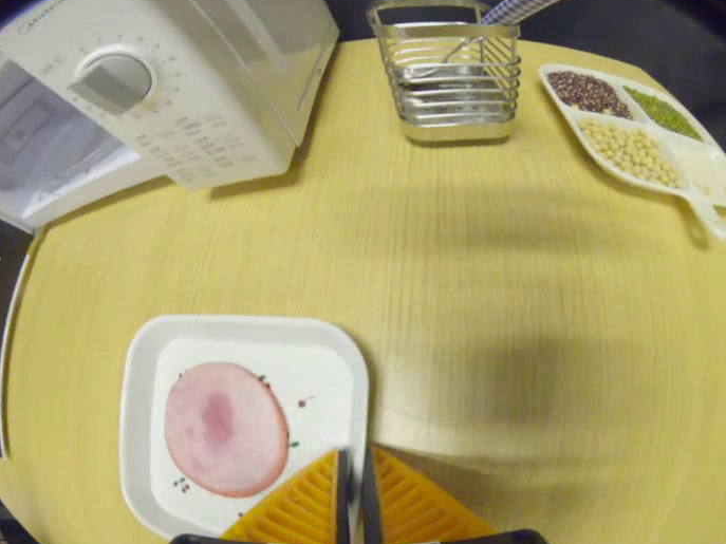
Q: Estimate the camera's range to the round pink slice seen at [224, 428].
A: 144 mm.
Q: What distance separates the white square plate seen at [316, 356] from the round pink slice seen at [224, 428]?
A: 65 mm.
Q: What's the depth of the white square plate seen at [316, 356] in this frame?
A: 159 mm.
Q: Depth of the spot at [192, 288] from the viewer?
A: 197 mm.
